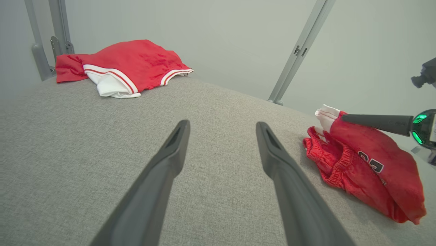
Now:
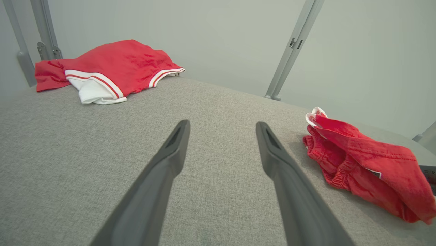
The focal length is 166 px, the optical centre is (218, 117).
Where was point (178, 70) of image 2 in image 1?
[187, 71]
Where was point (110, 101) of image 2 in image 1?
[126, 96]
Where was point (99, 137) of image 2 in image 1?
[117, 128]
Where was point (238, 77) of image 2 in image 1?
[243, 80]
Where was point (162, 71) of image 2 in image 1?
[173, 70]
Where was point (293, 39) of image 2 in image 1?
[298, 47]
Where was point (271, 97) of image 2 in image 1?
[274, 102]
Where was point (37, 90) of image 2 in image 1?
[57, 81]
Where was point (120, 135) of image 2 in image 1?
[135, 127]
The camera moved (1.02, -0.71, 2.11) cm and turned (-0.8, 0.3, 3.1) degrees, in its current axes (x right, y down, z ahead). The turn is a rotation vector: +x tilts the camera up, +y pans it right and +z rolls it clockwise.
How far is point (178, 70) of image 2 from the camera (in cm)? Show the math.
Match in image 1: (187, 71)
Lens distortion: small
Corrected for the turn = (187, 71) rotated by (0.8, -0.3, -3.1) degrees = (183, 70)
Shift in x = 183 - 178 = 5 px, too small to triangulate
Depth: about 45.1 cm
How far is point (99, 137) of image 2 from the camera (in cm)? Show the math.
Match in image 1: (117, 128)
Lens distortion: small
Corrected for the turn = (117, 128) rotated by (0.8, -0.3, -3.1) degrees = (117, 131)
Shift in x = 117 - 99 = 18 px
Pixels from centre = 117 - 218 = -101 px
Depth = (focal length * move right - pixels from centre * move ahead) / shift = (166 * 1.02 - (-101) * 2.11) / 18 = (169.32 - (-213.11)) / 18 = 382.43 / 18 = 21.2 cm
